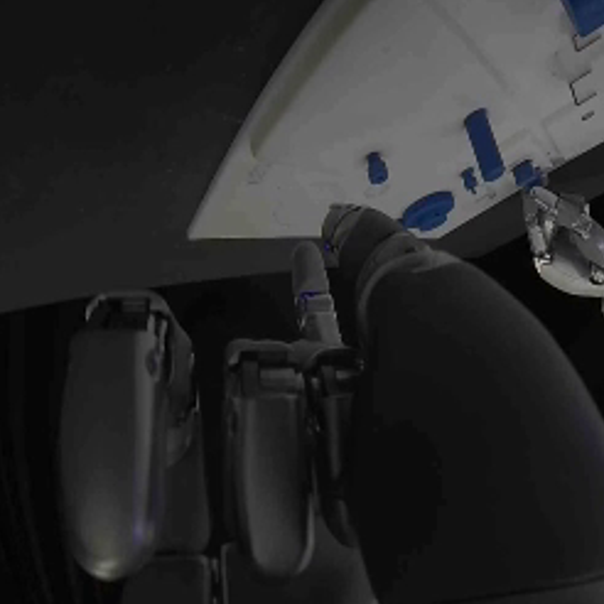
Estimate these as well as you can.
Query: Point (561, 92) from the board at pixel (448, 15), distance?
Result: It comes to 0.149 meters.
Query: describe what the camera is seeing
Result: Dark robotic fingers in the foreground reach toward a pale board holding several blue parts, with another metallic robot hand at the right edge touching a blue piece.
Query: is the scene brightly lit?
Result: No, it's quite dark.
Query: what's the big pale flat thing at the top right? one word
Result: Board
Query: How far is the board at pixel (448, 15) from where the picture was taken?
Result: Somewhere near 0.123 meters.
